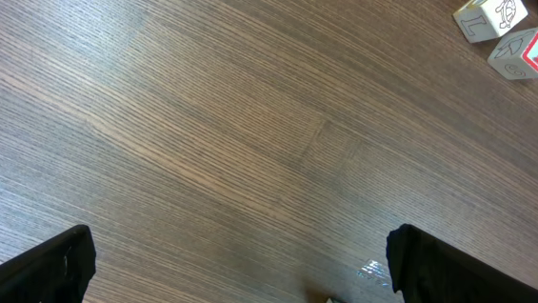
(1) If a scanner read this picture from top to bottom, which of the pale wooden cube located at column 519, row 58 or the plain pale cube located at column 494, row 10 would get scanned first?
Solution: the plain pale cube
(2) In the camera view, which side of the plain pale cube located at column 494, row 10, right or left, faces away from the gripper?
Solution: right
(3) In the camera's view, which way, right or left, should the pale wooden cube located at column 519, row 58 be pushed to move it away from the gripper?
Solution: right
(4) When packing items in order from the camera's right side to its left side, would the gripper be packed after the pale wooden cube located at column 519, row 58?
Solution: yes
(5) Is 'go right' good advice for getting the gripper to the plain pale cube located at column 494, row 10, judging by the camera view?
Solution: yes
